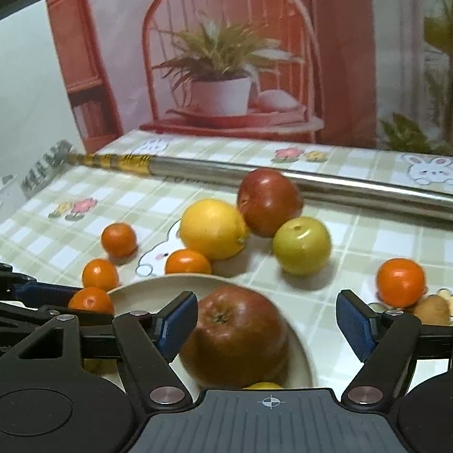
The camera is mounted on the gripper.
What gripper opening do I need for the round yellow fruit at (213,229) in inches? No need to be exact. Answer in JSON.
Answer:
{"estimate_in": 2}
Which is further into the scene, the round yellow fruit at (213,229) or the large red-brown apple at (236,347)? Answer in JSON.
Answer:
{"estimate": "round yellow fruit"}
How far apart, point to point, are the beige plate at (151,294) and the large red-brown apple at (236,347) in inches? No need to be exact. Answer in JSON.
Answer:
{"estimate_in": 5}
